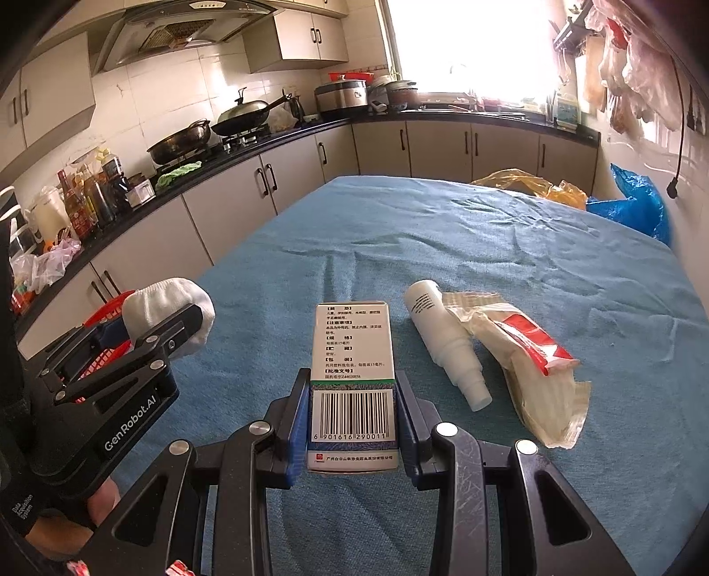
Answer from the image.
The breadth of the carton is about 33 mm.
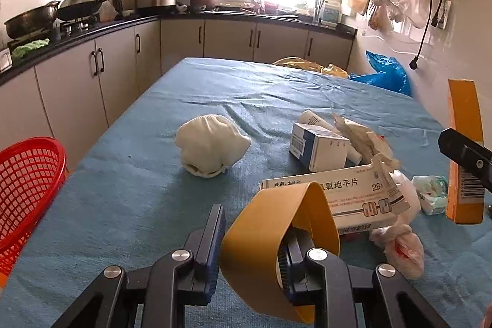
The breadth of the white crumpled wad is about 60 mm.
